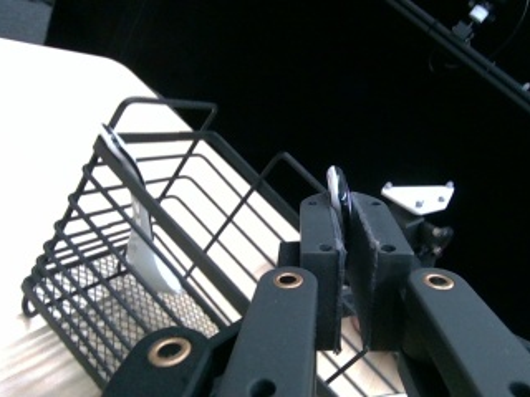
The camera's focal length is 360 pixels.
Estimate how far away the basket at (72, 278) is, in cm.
18.1
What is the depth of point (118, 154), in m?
0.139
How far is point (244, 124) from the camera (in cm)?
134.7
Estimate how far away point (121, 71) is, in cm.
48.9
